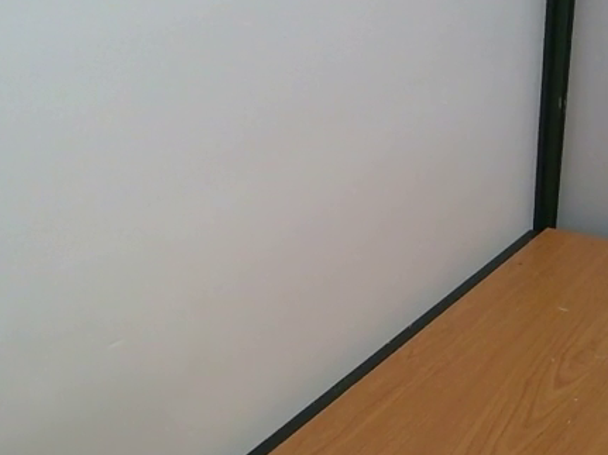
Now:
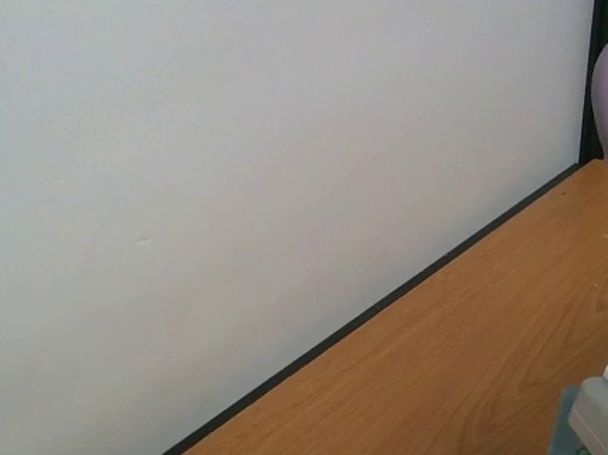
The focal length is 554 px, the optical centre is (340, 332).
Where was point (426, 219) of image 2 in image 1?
[391, 295]
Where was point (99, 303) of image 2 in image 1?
[70, 406]
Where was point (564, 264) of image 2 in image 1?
[523, 338]
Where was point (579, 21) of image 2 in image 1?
[528, 105]
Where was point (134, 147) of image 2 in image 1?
[107, 255]
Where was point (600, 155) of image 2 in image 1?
[552, 224]
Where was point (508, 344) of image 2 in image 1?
[472, 423]
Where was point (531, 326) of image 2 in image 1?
[493, 403]
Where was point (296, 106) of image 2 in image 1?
[265, 203]
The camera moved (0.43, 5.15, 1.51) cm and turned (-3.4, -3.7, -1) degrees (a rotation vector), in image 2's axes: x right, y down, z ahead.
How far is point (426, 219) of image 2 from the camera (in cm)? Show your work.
Match in image 1: (391, 295)
Lens distortion: small
Corrected for the turn = (391, 295) rotated by (3.4, 3.7, 1) degrees = (429, 263)
Shift in y = 263 - 219 = 44 px
Pixels from centre = 263 - 332 = -69 px
Depth = (focal length · move down - pixels from centre · move ahead) / shift = (554 · 5.15 - (-69) · 1.51) / 44 = (2853.1 - (-104.19)) / 44 = 2957.29 / 44 = 67.2 cm
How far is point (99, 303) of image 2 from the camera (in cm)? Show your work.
Match in image 1: (70, 406)
Lens distortion: small
Corrected for the turn = (70, 406) rotated by (3.4, 3.7, 1) degrees = (113, 367)
Shift in y = 367 - 303 = 64 px
Pixels from centre = 367 - 332 = 35 px
Depth = (focal length · move down - pixels from centre · move ahead) / shift = (554 · 5.15 - 35 · 1.51) / 64 = (2853.1 - 52.85) / 64 = 2800.25 / 64 = 43.8 cm
